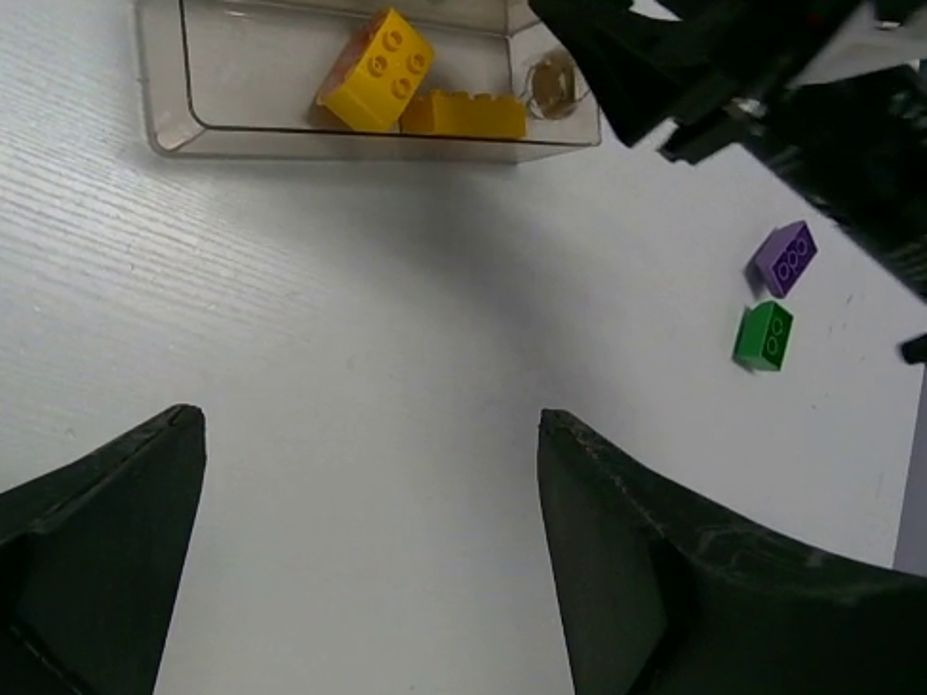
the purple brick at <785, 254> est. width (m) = 0.040
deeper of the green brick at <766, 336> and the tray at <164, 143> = green brick
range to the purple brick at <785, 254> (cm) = 58.3
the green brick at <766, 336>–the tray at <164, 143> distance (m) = 0.460
